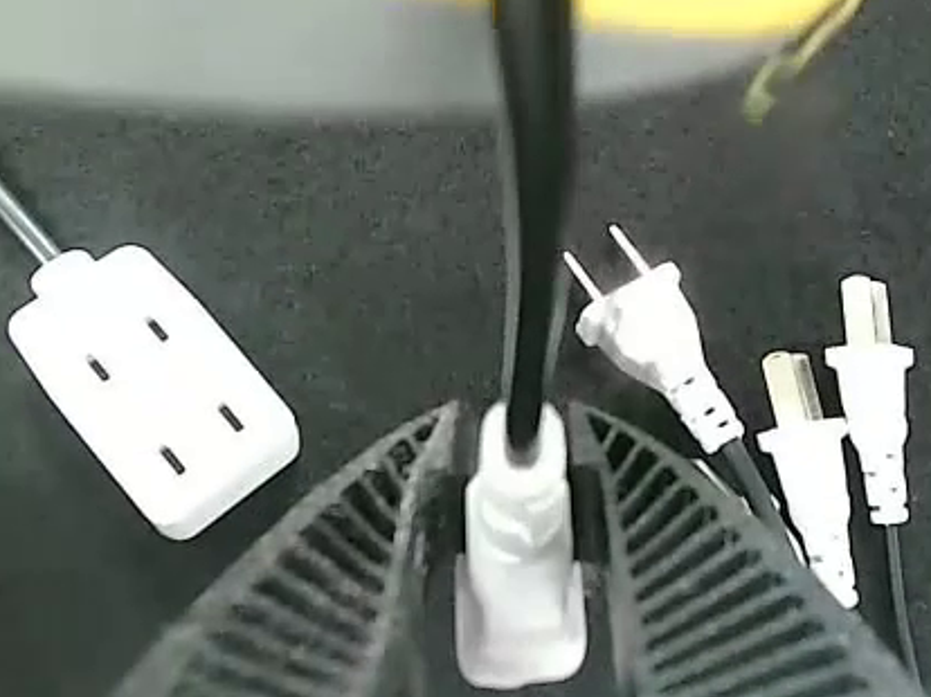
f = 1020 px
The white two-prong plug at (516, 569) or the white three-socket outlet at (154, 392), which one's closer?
white two-prong plug

